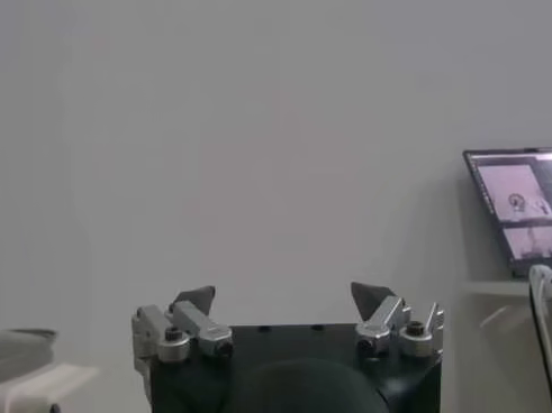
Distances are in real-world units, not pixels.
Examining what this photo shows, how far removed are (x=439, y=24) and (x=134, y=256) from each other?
76.2 cm

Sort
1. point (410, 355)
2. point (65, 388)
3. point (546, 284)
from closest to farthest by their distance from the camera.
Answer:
point (410, 355) < point (65, 388) < point (546, 284)

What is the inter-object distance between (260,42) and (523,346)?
2.320 feet

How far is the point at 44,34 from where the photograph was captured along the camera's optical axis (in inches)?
26.54

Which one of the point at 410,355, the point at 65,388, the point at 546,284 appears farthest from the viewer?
the point at 546,284

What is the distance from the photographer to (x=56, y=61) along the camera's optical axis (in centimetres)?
67.0

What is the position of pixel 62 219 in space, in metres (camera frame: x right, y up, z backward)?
(-0.368, -0.022, -0.631)

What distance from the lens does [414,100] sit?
742 mm

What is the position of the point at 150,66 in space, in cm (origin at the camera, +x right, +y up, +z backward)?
(-23.3, 25.9, -68.7)

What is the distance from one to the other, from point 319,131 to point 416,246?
282mm

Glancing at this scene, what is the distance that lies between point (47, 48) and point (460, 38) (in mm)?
812

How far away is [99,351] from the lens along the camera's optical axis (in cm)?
60.1

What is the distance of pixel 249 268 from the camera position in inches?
25.63

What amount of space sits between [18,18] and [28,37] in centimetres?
3.9

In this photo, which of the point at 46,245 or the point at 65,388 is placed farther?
the point at 46,245

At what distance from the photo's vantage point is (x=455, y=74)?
764mm

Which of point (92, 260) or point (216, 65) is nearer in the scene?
point (92, 260)

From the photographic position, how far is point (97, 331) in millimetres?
607

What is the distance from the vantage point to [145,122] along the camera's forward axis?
0.671 m

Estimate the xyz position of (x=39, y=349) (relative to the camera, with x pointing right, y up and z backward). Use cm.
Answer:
(-19.5, -11.8, -30.0)

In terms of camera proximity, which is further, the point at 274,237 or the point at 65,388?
the point at 274,237

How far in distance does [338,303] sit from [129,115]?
0.506m

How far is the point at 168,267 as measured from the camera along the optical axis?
63.7cm
